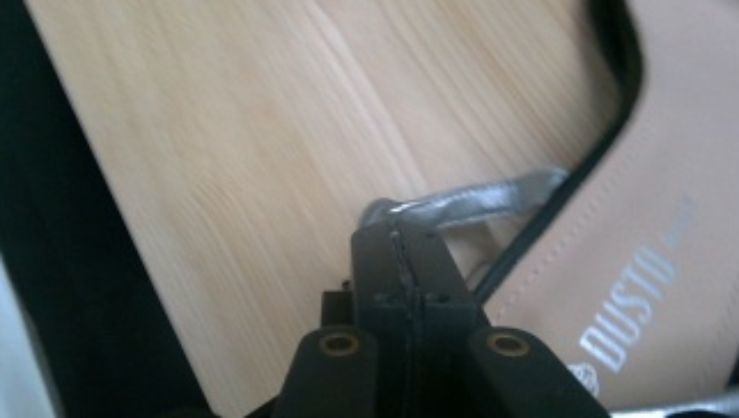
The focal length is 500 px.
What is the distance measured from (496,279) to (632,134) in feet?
0.229

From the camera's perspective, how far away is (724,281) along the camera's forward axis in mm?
151

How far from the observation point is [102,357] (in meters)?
0.152

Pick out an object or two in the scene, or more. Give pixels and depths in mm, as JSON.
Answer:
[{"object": "beige insole", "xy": [691, 189], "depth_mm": 159}]

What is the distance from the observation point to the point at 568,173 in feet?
0.526

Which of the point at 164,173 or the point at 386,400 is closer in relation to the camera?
the point at 386,400

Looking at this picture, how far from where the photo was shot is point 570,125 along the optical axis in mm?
166

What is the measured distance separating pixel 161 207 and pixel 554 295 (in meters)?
0.122

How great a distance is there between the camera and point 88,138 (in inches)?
6.37

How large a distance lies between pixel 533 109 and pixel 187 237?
0.390 feet

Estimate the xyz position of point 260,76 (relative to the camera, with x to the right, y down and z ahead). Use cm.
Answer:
(-3.7, -4.4, 16.8)

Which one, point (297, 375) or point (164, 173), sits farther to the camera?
point (164, 173)

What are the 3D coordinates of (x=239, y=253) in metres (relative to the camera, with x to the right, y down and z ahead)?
(-0.040, 0.014, 0.152)

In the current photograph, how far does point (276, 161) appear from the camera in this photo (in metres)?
0.160

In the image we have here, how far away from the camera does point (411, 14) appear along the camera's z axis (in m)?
0.175

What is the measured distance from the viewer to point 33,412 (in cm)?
15.4

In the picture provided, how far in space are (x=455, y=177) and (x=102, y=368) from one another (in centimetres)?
12.7

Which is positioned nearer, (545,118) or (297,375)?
(297,375)
